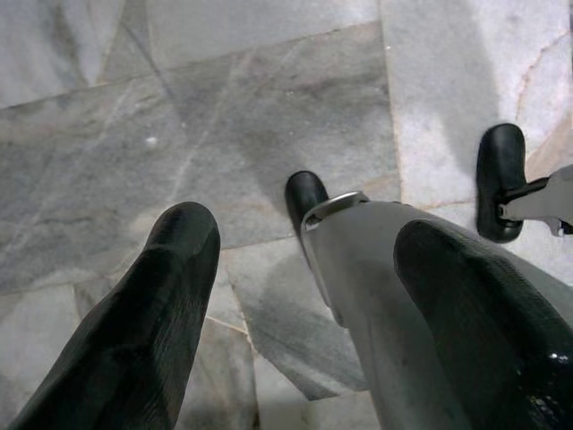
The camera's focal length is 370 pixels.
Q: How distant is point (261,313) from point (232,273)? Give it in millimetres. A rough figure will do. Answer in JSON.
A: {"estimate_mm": 89}
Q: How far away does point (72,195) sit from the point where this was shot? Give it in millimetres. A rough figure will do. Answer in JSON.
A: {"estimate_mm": 608}
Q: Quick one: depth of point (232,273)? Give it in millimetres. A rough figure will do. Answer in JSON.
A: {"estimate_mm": 625}
